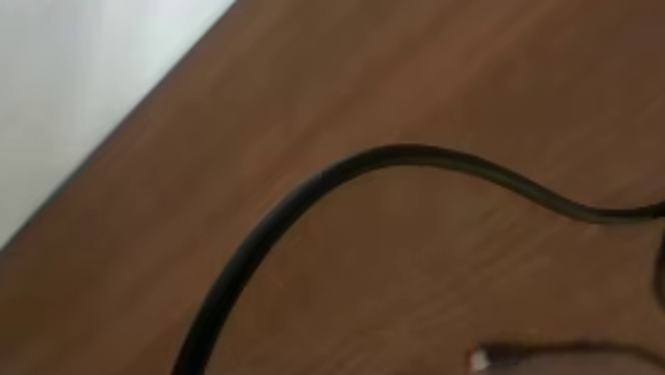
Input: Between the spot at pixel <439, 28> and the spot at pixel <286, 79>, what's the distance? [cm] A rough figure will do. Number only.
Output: 10
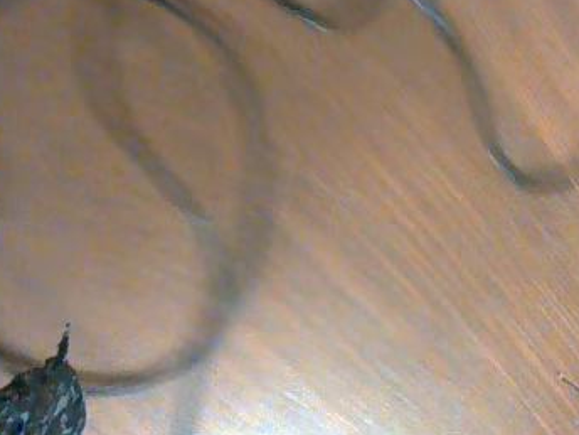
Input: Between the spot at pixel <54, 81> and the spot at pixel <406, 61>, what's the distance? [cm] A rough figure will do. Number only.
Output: 16
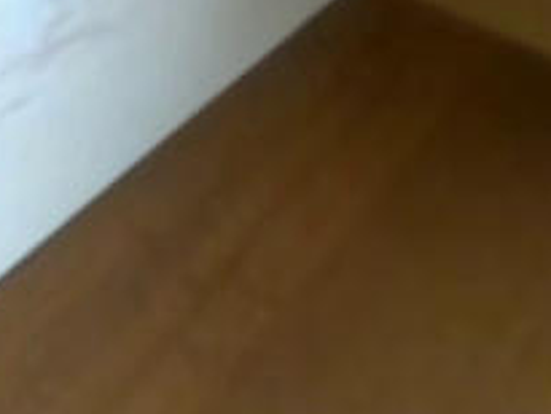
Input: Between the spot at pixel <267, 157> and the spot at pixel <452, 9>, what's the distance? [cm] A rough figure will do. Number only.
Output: 31
